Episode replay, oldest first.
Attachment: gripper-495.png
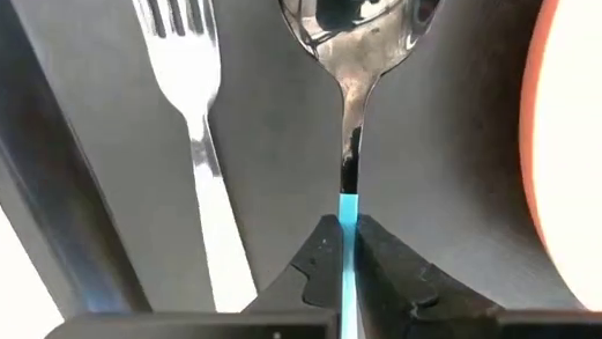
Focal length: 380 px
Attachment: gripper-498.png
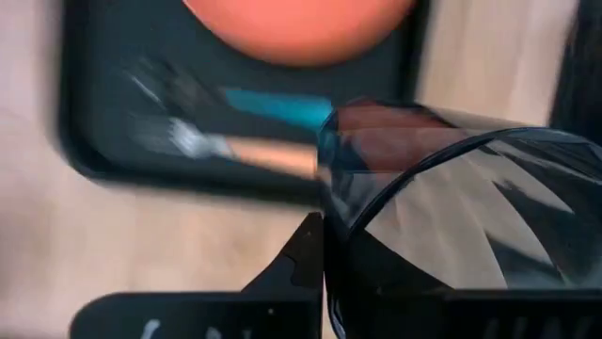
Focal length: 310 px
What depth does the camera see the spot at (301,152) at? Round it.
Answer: approximately 32cm
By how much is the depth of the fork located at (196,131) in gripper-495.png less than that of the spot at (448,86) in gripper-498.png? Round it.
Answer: 16cm
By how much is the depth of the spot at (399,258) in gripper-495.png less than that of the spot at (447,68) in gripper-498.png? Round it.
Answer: 23cm
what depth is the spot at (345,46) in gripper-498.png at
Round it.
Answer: approximately 28cm
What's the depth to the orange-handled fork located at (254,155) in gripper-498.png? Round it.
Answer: approximately 32cm
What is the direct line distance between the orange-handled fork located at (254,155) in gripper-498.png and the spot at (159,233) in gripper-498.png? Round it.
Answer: approximately 14cm
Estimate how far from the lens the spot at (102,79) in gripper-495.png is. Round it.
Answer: approximately 13cm
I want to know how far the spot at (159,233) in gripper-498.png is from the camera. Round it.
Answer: approximately 33cm
